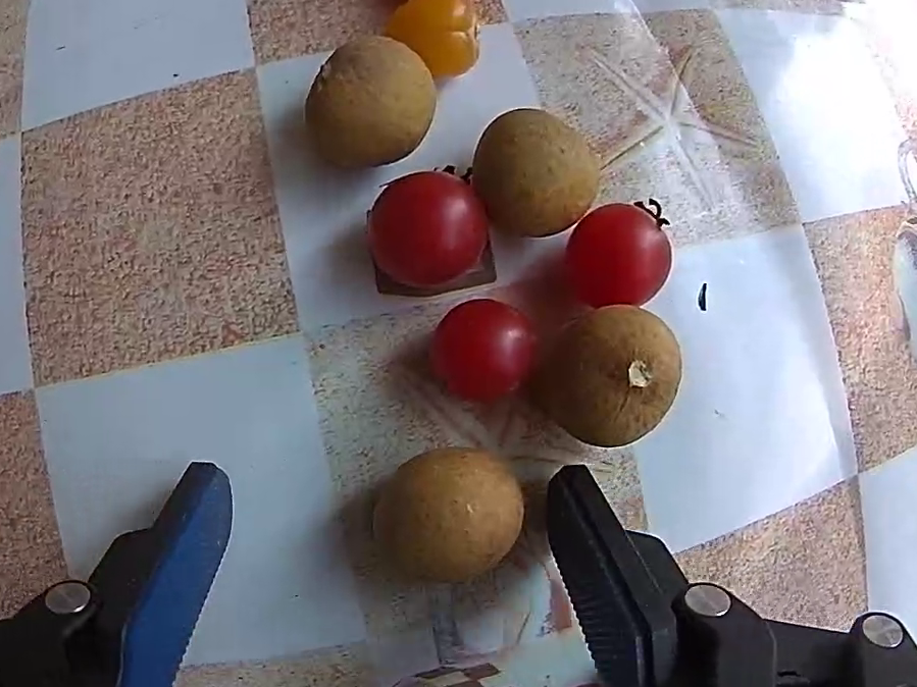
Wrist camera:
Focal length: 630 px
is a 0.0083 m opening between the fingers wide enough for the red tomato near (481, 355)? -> No.
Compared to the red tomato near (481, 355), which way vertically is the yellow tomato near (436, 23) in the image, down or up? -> up
